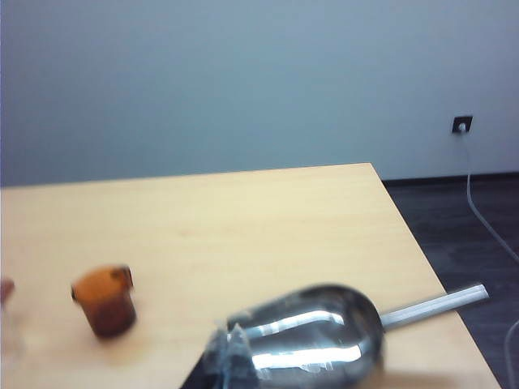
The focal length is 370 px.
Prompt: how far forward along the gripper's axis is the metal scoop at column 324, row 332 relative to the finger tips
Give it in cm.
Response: 18.8

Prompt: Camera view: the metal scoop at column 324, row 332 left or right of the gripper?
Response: right

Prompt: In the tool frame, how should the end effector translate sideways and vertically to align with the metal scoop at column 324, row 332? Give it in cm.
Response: 6.7 to the right, then 23.9 down

